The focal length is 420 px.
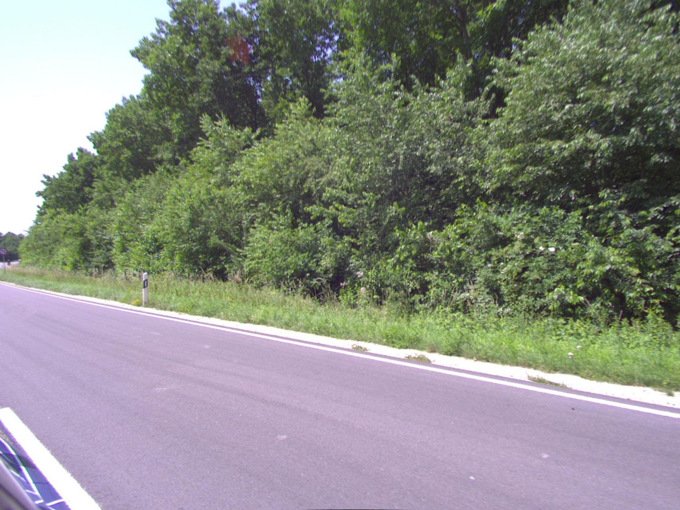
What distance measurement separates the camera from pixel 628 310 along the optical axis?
8.93 meters

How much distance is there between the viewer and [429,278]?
35.3 feet

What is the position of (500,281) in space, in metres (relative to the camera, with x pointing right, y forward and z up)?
(3.94, 10.25, -0.64)

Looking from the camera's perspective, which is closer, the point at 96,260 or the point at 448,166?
the point at 448,166

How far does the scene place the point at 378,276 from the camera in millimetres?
12724

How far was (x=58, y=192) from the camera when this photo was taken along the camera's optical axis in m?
67.0

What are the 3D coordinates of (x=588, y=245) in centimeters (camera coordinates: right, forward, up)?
(547, 911, 21)

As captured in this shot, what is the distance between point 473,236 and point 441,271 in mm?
1474

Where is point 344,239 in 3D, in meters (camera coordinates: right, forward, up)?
(0.19, 15.45, 0.55)

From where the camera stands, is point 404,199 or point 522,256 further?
point 404,199

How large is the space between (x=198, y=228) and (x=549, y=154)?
14431 mm

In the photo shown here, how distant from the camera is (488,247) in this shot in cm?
1117

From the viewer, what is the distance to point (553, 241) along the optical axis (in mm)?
9575

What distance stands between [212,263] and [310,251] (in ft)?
22.8

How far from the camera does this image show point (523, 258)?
10.0 meters

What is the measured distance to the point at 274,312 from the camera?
978 cm

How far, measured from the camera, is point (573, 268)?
8.85 m

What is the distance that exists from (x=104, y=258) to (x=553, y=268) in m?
31.1

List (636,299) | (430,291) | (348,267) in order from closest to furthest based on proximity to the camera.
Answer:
1. (636,299)
2. (430,291)
3. (348,267)

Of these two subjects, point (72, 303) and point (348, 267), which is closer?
point (348, 267)

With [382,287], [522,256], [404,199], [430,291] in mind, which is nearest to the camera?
[522,256]

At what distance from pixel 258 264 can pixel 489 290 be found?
8.74 m

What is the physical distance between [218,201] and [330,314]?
1205 centimetres
